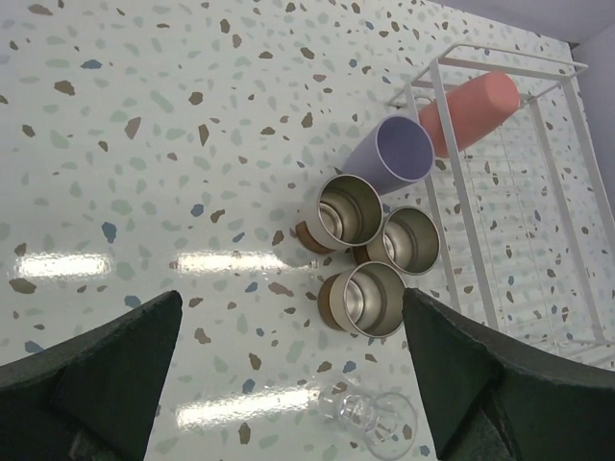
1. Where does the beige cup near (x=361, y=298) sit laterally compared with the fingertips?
Right by 6.9 centimetres.
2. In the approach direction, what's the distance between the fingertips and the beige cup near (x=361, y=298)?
16.8 centimetres.
